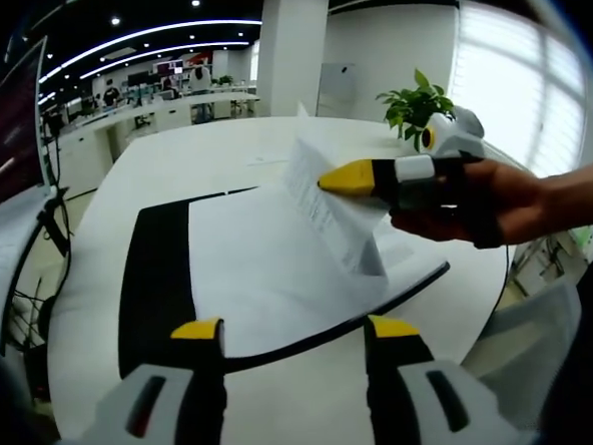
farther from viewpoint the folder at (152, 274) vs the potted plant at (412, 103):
potted plant
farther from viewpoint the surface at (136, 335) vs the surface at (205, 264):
surface at (205, 264)
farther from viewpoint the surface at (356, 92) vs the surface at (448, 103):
surface at (356, 92)
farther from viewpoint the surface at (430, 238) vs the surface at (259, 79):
surface at (259, 79)
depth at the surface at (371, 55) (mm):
2133
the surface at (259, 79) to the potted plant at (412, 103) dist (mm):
2630
